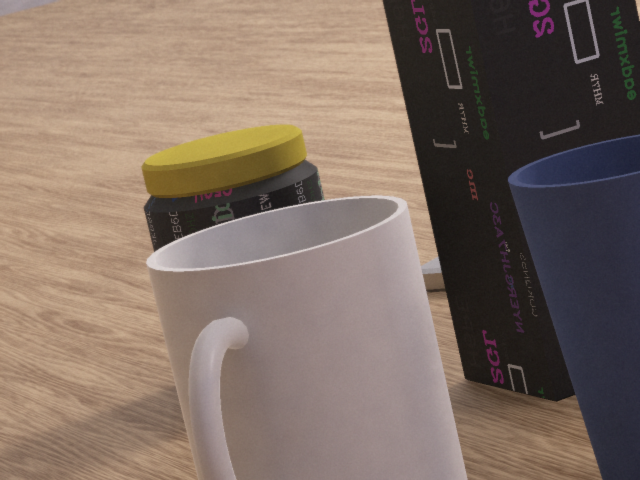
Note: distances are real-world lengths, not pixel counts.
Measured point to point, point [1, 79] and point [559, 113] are 1808 millimeters apart.
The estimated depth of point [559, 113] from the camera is 1002 millimeters.
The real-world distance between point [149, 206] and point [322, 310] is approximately 321 millimeters.
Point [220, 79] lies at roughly 2312 millimeters from the camera.
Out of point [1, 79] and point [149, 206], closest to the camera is point [149, 206].
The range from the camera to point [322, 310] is 825 millimeters.
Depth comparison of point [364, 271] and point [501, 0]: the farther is point [501, 0].
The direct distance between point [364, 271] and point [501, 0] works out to 195 millimeters.
